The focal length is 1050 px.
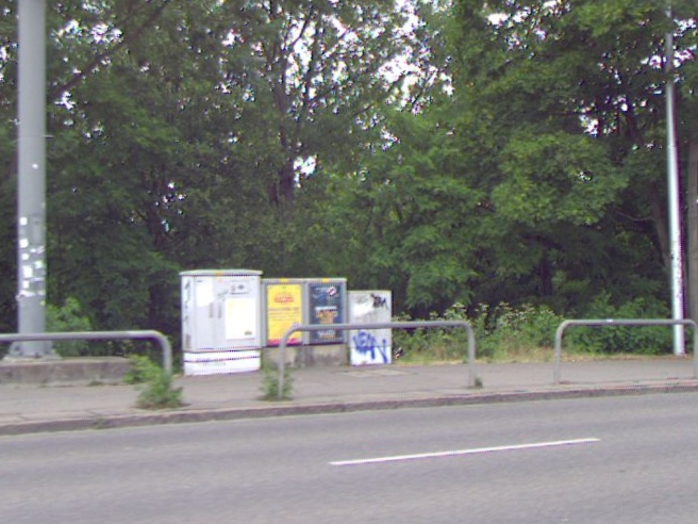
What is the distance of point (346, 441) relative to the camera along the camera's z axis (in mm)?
9201

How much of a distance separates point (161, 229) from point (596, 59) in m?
12.8

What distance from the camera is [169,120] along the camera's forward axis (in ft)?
89.9

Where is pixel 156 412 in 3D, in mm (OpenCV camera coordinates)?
(-2058, 1539, 10991)

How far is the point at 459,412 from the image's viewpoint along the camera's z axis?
11.3 meters

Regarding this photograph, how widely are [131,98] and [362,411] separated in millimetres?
17807

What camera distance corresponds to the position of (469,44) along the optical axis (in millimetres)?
24501

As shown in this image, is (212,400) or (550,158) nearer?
(212,400)

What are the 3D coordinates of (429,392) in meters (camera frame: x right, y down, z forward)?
(0.97, 1.55, 13.13)

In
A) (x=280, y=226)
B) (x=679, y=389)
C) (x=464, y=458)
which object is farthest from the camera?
(x=280, y=226)

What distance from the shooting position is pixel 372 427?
10258 mm

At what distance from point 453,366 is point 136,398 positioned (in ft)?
18.0

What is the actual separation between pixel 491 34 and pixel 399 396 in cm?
1408

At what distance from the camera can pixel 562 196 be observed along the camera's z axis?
2210 cm

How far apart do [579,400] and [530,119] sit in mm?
12058

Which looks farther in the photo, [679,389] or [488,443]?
[679,389]

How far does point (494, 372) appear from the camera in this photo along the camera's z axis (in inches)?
583

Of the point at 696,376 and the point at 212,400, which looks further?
the point at 696,376

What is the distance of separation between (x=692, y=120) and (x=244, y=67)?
29.5 ft

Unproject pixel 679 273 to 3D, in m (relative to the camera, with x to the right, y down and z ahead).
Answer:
(7.03, 0.22, 23.26)

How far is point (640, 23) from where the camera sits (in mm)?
20421

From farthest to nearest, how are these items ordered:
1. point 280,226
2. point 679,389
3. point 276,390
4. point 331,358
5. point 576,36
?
1. point 280,226
2. point 576,36
3. point 331,358
4. point 679,389
5. point 276,390

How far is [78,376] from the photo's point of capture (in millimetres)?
13619
